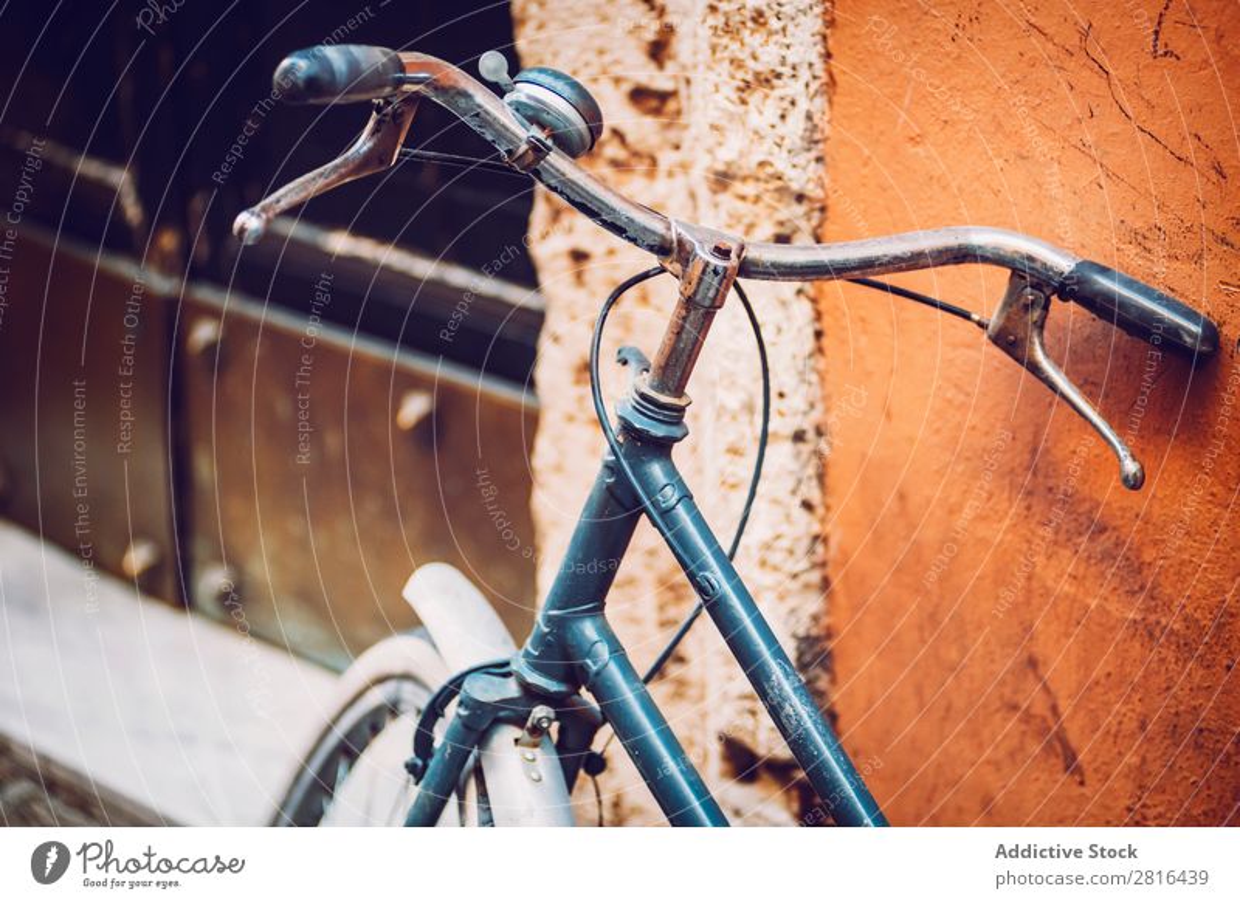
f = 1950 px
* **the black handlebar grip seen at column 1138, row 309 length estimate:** 0.11 m.
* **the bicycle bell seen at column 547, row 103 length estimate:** 0.09 m.
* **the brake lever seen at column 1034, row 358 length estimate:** 0.15 m.
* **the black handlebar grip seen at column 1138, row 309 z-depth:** 1.26 m.
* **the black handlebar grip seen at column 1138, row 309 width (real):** 0.03 m.
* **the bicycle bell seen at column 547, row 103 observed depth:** 1.25 m.
